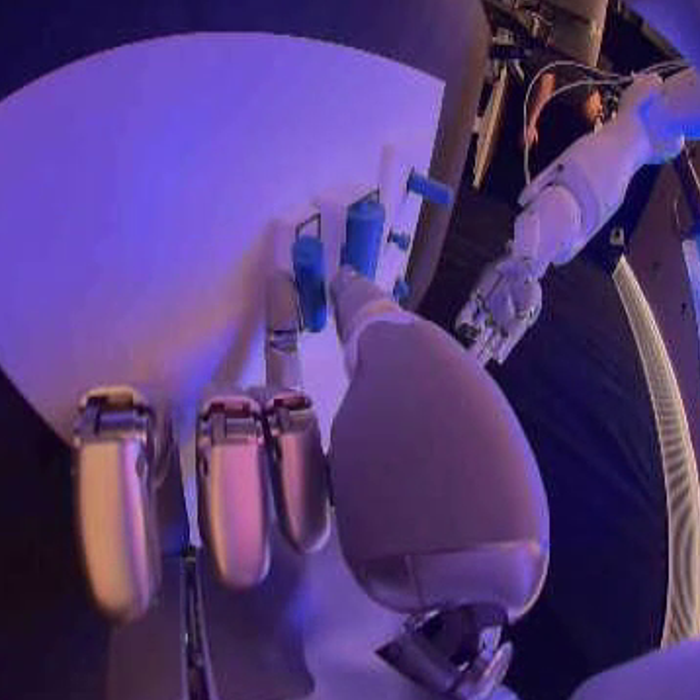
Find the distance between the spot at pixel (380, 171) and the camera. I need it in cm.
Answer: 18.8 centimetres
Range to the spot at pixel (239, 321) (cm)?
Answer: 12.2 centimetres
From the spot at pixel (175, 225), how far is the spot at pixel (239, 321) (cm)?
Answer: 5.3 centimetres
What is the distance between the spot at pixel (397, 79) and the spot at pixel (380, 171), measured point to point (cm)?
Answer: 6.1 centimetres
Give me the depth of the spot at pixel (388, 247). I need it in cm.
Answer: 25.5 centimetres
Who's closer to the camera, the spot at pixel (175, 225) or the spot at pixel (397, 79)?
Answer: the spot at pixel (175, 225)
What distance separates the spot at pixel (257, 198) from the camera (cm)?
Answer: 10.3 centimetres
